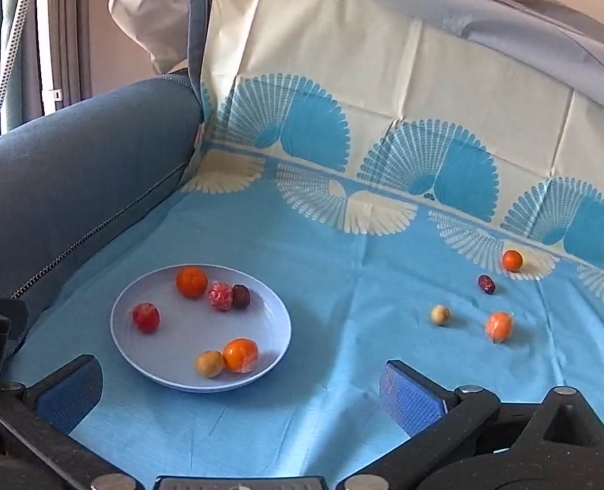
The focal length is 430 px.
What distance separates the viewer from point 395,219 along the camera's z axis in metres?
0.759

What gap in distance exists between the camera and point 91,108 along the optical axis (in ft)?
1.924

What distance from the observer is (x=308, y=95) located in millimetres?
765

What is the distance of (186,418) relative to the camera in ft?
1.212

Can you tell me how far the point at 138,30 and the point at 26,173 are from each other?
508 mm

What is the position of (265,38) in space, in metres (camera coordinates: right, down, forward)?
(-0.059, -0.389, 0.741)

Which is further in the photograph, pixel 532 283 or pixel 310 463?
pixel 532 283

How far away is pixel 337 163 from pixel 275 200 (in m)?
0.144

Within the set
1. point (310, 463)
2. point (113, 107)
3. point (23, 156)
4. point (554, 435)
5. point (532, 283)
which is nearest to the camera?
point (554, 435)

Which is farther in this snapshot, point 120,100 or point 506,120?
point 506,120

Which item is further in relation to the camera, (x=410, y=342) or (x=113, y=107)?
(x=113, y=107)

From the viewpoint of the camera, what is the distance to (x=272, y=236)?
659 millimetres

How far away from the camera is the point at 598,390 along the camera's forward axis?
47.1 centimetres

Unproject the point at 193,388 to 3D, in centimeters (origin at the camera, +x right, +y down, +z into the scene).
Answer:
(-9.7, 13.2, 37.1)

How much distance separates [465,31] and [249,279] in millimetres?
577

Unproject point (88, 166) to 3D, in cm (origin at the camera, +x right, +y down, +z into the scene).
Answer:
(-27.7, -10.6, 50.7)

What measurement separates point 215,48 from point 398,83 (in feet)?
1.174

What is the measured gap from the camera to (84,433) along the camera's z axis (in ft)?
1.073

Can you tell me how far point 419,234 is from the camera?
2.400 ft

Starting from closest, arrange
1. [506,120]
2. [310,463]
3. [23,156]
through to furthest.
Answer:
[310,463] < [23,156] < [506,120]

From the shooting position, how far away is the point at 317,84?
75.6cm

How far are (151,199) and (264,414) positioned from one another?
1.392 ft
